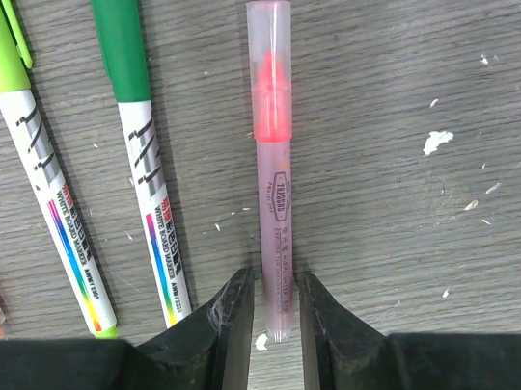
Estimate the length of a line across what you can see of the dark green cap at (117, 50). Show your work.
Physical size ≈ 1.2 cm
Edge pixels: (102, 53), (142, 46)
Size in pixels = √((142 - 102)² + (53 - 46)²) = 41 px
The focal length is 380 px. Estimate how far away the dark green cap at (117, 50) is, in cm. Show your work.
Distance = focal length · physical size / size in pixels = 380 · 1.2 / 41 = 11.1 cm
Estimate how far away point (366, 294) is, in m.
0.15
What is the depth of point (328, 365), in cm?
7.2
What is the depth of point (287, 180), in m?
0.13
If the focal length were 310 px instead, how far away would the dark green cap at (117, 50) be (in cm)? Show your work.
Distance = focal length · physical size / size in pixels = 310 · 1.2 / 41 = 9.1 cm
